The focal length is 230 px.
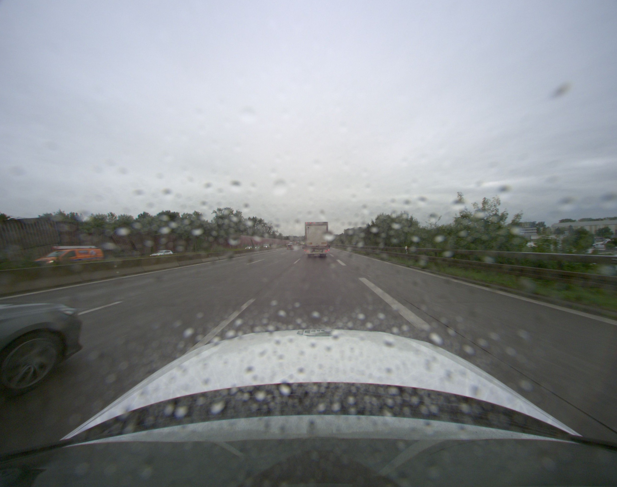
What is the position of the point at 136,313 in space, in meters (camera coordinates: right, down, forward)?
(-4.01, 1.60, 5.26)

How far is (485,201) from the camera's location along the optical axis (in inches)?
719

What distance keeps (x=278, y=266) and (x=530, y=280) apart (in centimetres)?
1258

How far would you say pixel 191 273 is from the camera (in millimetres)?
12430

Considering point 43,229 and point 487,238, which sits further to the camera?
point 43,229

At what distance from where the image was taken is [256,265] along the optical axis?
17287 mm

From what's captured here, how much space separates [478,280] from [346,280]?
4820 mm

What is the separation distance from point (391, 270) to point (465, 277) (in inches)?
152

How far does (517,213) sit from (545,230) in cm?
423

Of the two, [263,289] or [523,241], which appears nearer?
[263,289]

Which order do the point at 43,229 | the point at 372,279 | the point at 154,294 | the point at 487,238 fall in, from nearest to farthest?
the point at 154,294, the point at 372,279, the point at 487,238, the point at 43,229

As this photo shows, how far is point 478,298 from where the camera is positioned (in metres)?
6.18

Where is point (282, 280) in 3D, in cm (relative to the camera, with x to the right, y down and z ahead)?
(-126, 158, 968)

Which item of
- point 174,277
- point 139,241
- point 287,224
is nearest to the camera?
point 174,277

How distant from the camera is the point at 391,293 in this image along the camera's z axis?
6.79 meters

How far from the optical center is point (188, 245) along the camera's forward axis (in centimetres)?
5576

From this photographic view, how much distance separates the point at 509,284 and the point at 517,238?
12336 mm

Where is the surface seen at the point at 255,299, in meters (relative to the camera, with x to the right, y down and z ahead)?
(-1.60, 1.57, 6.42)

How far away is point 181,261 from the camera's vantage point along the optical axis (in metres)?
17.6

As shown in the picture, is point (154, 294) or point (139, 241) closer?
point (154, 294)

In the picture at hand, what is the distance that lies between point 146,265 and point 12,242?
918 inches

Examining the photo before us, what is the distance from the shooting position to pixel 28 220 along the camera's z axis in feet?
83.1

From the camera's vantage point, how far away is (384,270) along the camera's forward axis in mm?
12648
